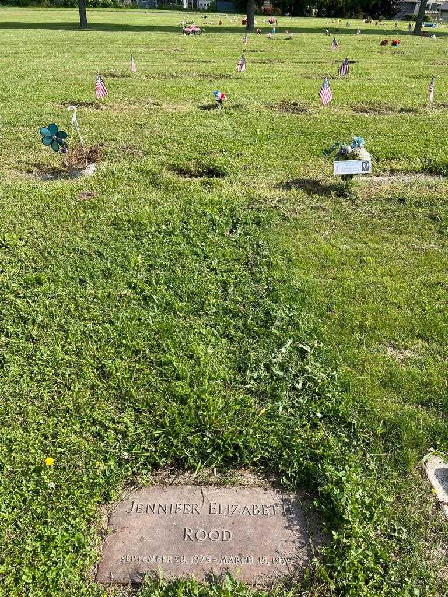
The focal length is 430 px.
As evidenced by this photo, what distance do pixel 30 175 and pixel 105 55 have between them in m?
12.3

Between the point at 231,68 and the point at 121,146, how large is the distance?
8346 millimetres

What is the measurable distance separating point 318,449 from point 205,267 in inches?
86.1

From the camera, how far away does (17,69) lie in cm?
1328

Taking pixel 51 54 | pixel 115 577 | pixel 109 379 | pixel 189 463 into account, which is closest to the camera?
pixel 115 577

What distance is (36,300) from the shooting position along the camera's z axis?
3.81 m

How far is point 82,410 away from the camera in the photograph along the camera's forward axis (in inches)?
113

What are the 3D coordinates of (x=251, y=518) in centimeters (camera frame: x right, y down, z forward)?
(15, 117, 230)

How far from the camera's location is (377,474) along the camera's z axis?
8.08 feet

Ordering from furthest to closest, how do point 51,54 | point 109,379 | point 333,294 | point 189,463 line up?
point 51,54 > point 333,294 > point 109,379 > point 189,463

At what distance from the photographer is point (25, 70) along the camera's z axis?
1295 centimetres

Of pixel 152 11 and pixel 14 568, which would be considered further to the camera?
pixel 152 11

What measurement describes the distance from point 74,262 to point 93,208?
124cm

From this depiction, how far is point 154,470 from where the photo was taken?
2582 mm

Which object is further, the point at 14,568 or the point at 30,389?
the point at 30,389

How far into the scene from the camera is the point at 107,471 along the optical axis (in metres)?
2.51

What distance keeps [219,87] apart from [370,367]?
9.99m

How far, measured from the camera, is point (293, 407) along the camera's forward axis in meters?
2.86

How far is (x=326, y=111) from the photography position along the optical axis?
9.24 m

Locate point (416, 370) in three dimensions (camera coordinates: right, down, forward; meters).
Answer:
(1.38, 0.52, 3.11)

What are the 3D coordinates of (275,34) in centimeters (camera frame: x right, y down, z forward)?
(290, -1483, 2436)

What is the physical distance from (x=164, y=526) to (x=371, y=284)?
9.15ft

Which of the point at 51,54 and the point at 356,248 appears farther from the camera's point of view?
the point at 51,54
